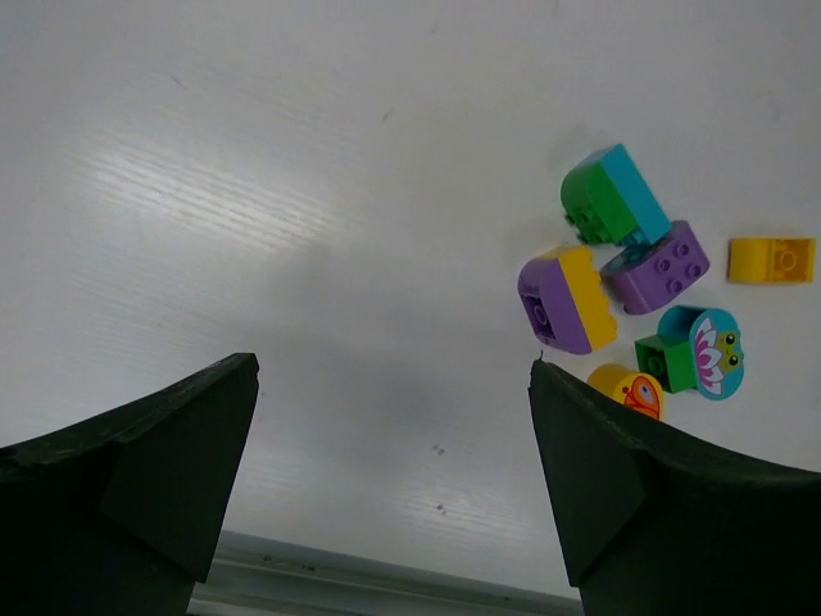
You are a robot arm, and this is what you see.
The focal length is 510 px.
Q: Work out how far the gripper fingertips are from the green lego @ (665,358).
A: 24.4 centimetres
